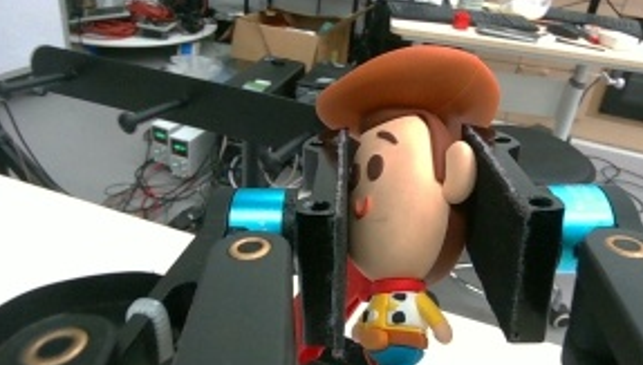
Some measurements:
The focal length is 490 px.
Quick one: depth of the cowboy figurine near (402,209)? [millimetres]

90

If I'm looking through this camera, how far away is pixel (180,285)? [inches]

3

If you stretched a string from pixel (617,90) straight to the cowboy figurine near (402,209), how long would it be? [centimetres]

258

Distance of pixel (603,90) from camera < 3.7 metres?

Yes

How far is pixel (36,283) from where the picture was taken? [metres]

0.38

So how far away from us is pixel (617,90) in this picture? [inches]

87

